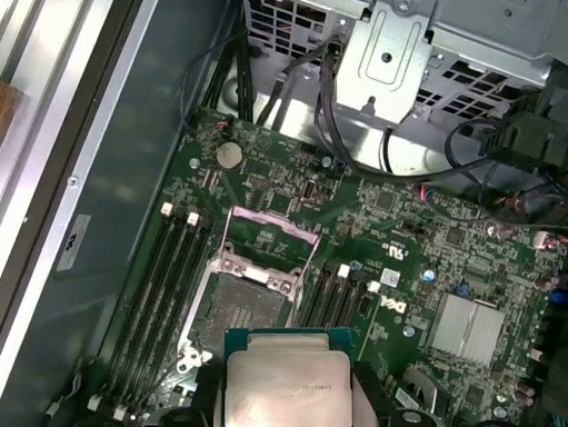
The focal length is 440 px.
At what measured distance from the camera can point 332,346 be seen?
0.164 m

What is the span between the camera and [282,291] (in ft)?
1.065

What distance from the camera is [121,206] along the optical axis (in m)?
0.267

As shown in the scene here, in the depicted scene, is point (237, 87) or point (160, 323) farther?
point (237, 87)

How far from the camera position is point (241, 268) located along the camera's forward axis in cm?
32.5

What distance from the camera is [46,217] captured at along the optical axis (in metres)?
0.181

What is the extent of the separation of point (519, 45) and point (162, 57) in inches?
8.16

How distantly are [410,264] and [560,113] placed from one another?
138 millimetres

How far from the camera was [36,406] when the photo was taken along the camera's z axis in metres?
0.253

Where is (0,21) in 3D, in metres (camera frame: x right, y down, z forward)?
(-0.241, -0.163, 0.357)

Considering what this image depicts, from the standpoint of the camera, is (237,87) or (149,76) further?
(237,87)

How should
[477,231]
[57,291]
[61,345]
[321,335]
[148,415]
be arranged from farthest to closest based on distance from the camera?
[477,231], [148,415], [61,345], [57,291], [321,335]

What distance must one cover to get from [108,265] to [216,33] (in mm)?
189

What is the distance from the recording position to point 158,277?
32.3 centimetres

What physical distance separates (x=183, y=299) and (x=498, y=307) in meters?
0.233

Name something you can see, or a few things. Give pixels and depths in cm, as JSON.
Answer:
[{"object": "green circuit board", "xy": [376, 242], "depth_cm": 33.7}, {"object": "thin silvery windowed cpu cover", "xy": [259, 266], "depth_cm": 32.8}]

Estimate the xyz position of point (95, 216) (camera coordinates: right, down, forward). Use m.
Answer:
(-0.102, 0.002, 0.232)

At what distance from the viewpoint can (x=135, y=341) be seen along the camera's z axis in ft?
1.057
